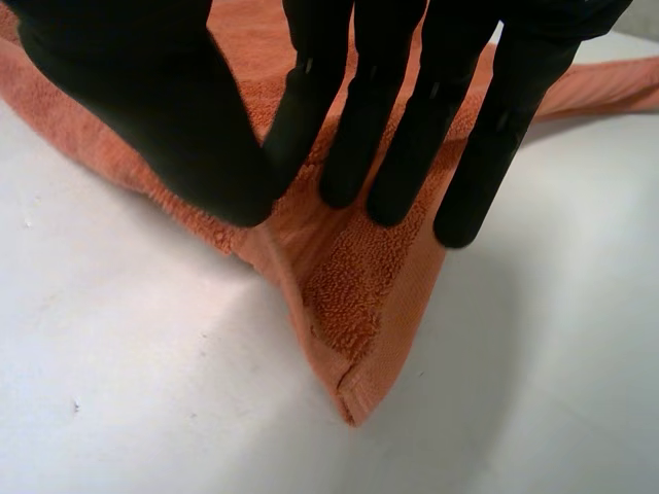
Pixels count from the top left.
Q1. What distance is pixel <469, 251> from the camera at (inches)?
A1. Approx. 7.1 inches

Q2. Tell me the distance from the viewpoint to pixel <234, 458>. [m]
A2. Approx. 0.114 metres

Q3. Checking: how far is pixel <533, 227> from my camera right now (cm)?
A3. Approx. 19.5 centimetres

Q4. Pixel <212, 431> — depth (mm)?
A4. Approx. 118 millimetres

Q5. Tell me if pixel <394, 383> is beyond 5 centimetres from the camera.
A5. Yes

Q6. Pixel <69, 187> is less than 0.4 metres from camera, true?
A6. Yes

